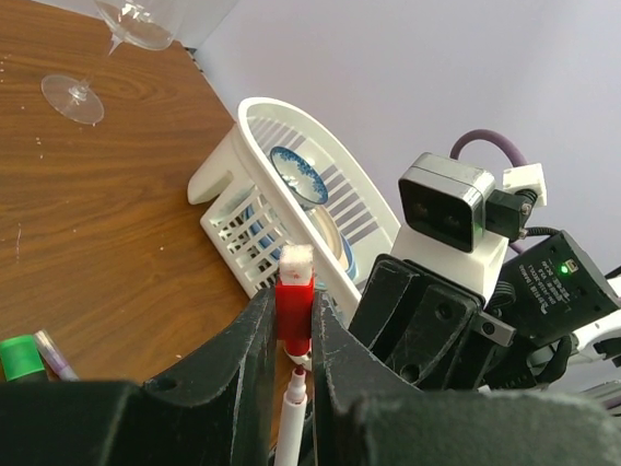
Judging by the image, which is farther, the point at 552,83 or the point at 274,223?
the point at 552,83

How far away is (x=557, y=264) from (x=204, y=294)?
1.368 feet

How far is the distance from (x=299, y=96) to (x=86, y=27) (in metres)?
0.40

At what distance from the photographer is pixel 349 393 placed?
0.220ft

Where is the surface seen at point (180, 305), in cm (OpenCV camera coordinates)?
(-15.5, 8.7, 51.1)

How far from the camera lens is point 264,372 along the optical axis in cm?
10.2

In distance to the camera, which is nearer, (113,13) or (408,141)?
(113,13)

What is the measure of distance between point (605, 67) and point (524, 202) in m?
0.64

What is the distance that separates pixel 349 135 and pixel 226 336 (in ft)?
2.62

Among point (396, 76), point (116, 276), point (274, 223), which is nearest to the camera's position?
point (116, 276)

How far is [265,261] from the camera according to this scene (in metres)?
0.58

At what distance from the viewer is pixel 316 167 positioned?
0.79 meters

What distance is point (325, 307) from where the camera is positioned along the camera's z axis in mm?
120

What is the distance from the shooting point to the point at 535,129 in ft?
2.35

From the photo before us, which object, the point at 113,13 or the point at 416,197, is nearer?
the point at 416,197

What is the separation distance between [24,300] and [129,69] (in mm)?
458

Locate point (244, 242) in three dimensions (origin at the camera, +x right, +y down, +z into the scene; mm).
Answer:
(-90, 13, 586)

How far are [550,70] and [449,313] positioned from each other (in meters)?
0.67

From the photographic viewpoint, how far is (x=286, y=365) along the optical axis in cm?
59.2

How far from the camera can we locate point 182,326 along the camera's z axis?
0.50 metres

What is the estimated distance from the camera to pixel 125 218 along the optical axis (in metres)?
0.52

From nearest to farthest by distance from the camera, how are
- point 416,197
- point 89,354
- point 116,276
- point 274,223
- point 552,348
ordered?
point 416,197 → point 552,348 → point 89,354 → point 116,276 → point 274,223

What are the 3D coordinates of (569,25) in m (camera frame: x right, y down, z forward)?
(0.416, -0.333, 0.667)
